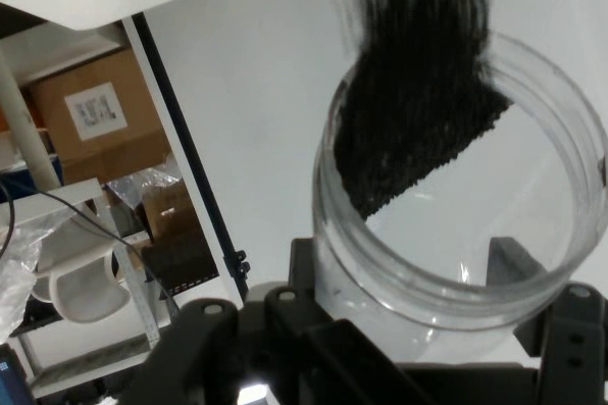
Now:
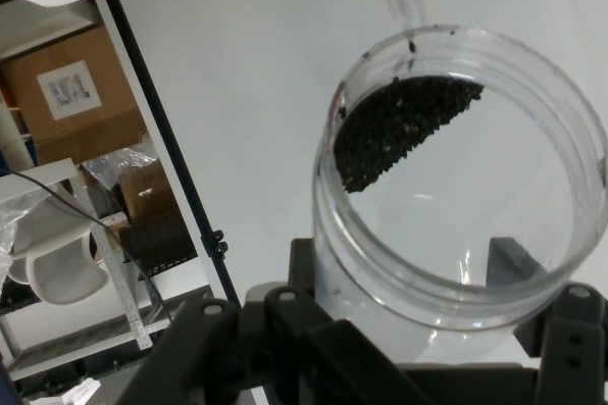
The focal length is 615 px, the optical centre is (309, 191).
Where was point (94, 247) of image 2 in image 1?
[116, 266]
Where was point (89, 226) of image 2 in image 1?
[111, 245]
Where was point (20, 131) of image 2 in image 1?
[48, 151]
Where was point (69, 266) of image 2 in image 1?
[92, 285]
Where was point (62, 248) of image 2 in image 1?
[85, 266]
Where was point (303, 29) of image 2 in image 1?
[326, 51]
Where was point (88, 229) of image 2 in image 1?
[110, 247]
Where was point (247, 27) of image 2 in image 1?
[271, 49]
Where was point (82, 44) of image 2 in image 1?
[109, 66]
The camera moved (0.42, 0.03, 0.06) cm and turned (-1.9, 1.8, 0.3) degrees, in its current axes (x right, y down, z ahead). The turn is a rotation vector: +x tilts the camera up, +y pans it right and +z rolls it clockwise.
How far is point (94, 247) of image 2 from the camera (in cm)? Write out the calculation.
Match in image 1: (116, 266)
Lens distortion: small
Corrected for the turn = (116, 266) rotated by (1.9, -1.8, -0.3) degrees = (96, 247)
Disparity in x = 96 - 94 = 2 px, too small to triangulate
Estimated depth ≈ 236.9 cm
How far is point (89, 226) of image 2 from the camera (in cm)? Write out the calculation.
Match in image 1: (111, 245)
Lens distortion: small
Corrected for the turn = (111, 245) rotated by (1.9, -1.8, -0.3) degrees = (90, 226)
Disparity in x = 90 - 89 = 1 px, too small to triangulate
Estimated depth ≈ 208.6 cm
